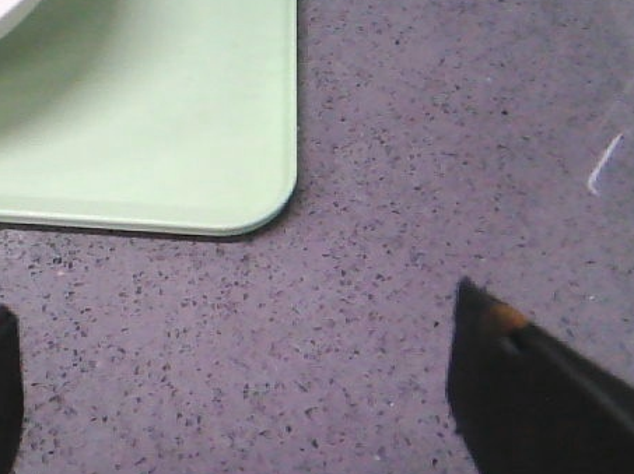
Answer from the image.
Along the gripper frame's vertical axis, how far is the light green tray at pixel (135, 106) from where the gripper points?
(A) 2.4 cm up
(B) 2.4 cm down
B
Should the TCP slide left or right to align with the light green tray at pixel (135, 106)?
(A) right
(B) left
B
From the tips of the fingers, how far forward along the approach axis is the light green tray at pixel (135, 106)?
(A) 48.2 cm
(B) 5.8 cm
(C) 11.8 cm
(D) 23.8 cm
D
